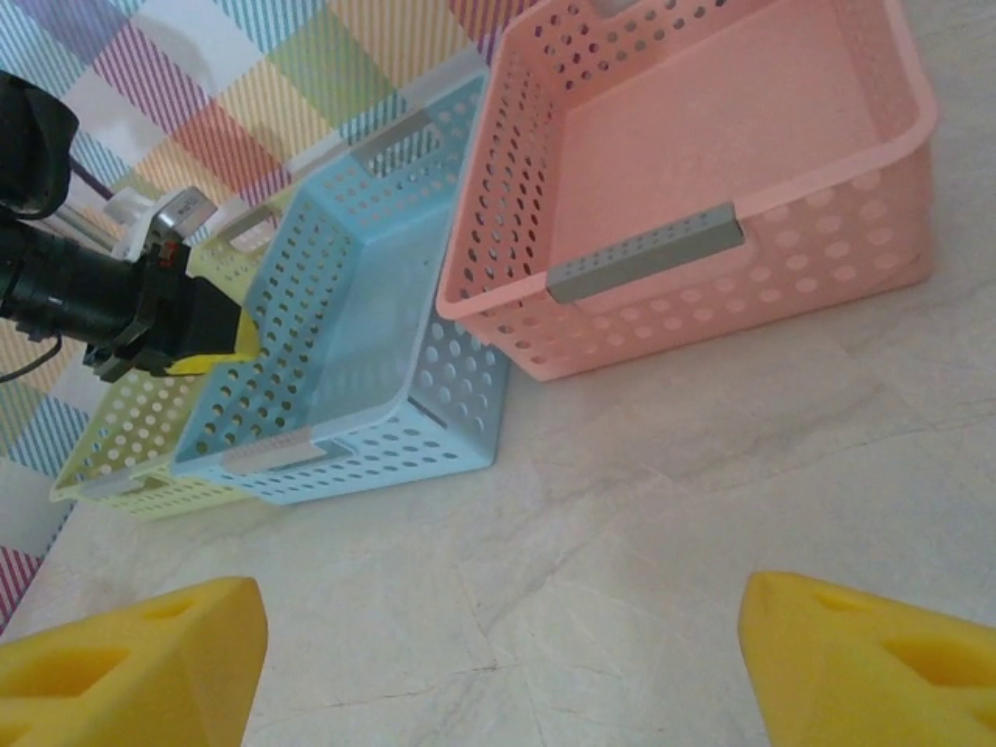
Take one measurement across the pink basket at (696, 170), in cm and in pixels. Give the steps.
Physical size ~ 21.0 cm
Opposite edges: (464, 189), (931, 189)
Size in the image = 931 - 464 = 467 px
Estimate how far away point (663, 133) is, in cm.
40.3
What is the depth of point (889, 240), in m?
0.223
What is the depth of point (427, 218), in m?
0.535
